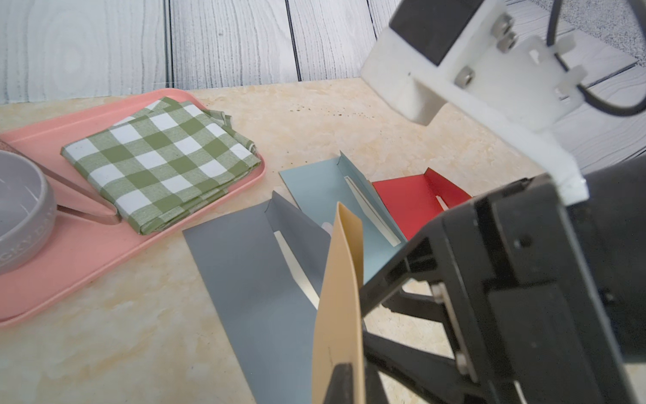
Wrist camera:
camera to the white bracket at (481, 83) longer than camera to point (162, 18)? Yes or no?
no
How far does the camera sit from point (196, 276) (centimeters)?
around 30.9 centimeters
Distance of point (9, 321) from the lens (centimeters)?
around 25.2 centimeters
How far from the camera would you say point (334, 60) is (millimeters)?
around 625 millimeters
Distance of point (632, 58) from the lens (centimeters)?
around 49.4 centimeters
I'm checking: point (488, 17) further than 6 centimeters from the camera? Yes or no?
yes
